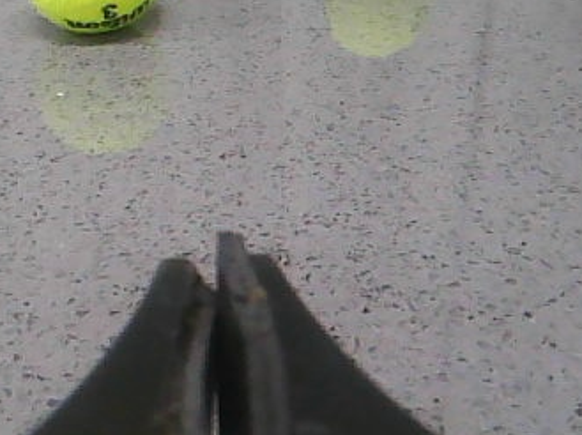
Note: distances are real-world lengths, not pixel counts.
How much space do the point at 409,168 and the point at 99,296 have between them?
11.6 centimetres

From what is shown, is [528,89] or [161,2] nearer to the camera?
[528,89]

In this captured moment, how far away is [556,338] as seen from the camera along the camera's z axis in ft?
0.746

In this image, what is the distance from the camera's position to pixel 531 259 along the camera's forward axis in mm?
256

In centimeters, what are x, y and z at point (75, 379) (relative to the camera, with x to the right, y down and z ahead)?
(-5.2, 3.9, 21.3)

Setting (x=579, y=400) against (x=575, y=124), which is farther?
(x=575, y=124)

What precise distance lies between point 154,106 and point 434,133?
0.356 feet

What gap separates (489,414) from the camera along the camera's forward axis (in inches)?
8.12

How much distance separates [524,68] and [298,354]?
302 mm

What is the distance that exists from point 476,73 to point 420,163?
8.2cm

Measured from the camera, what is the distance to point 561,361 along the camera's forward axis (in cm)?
22.1

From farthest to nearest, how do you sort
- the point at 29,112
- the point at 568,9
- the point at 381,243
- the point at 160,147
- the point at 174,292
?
the point at 568,9
the point at 29,112
the point at 160,147
the point at 381,243
the point at 174,292

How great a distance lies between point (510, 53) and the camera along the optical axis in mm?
381

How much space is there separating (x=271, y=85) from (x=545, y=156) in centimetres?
11.2

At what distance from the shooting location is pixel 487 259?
25.6 centimetres

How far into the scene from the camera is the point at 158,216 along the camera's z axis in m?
0.273

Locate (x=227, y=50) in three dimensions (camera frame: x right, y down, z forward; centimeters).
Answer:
(-2.9, -7.6, 38.8)

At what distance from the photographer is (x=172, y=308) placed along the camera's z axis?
104 millimetres

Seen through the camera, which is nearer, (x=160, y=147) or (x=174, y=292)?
(x=174, y=292)

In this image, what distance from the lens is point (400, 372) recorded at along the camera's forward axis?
0.217 meters

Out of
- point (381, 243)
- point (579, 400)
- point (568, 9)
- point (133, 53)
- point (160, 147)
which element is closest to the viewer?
point (579, 400)

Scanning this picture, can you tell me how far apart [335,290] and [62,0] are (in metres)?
0.210

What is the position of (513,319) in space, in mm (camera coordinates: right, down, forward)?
(56, 25, 234)
